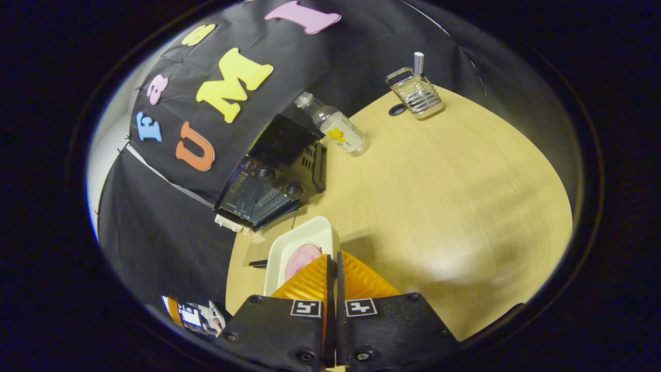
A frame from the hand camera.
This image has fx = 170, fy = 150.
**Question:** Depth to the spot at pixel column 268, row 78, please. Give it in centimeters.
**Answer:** 45.3

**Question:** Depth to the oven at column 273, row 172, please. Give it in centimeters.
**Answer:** 31.9

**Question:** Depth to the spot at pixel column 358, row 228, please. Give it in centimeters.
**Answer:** 26.4

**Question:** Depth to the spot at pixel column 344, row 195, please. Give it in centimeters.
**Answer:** 33.4

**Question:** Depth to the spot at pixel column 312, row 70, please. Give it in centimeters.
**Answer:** 43.4

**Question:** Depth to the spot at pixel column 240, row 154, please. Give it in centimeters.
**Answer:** 71.6

